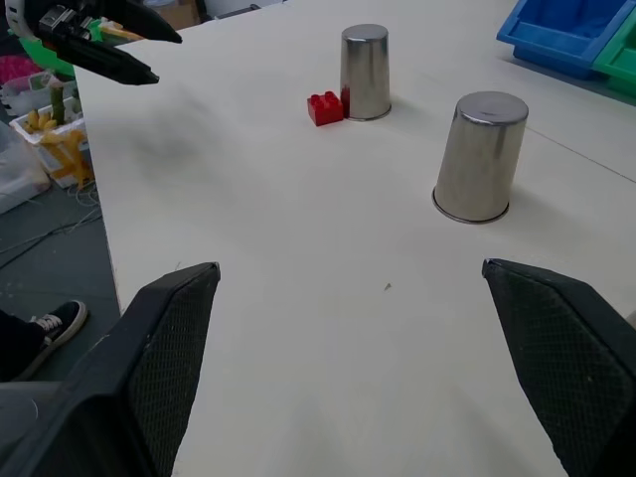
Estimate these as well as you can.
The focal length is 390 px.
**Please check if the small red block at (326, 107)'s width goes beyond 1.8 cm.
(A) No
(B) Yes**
(B) Yes

